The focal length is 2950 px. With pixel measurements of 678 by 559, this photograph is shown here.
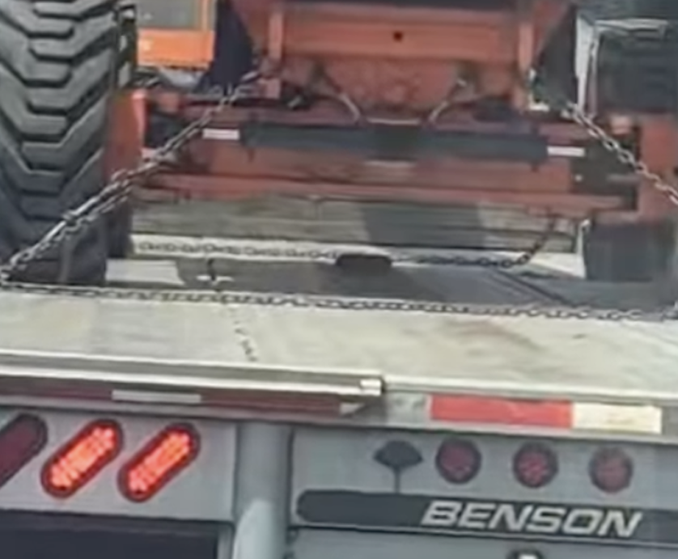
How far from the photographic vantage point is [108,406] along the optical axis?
513 centimetres

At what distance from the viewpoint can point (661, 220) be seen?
10005 millimetres

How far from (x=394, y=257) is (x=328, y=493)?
6.77 m

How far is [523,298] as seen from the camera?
10064 millimetres

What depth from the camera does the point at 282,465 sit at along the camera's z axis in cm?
514

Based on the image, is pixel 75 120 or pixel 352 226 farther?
pixel 352 226

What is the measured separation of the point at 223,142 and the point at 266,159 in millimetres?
153

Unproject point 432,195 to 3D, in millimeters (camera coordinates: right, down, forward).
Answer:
(311, -280, 9802)

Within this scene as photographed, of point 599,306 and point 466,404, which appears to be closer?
point 466,404

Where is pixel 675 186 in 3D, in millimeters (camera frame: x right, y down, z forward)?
(1125, -310, 9832)

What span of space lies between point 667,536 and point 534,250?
7223 millimetres

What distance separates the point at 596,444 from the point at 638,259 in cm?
567

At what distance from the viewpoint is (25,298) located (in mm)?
6732

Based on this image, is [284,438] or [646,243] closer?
[284,438]

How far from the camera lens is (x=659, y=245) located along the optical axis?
1030 cm

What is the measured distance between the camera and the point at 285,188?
32.3 feet

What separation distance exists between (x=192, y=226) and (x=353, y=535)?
7528 mm

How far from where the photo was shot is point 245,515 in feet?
16.9

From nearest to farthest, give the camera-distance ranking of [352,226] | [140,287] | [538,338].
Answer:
[538,338] → [140,287] → [352,226]

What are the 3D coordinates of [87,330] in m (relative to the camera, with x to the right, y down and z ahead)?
(-0.51, 0.10, 5.94)

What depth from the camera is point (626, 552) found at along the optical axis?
5190mm

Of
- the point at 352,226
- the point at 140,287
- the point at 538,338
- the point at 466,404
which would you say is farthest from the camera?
the point at 352,226

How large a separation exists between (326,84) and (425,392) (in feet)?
16.0
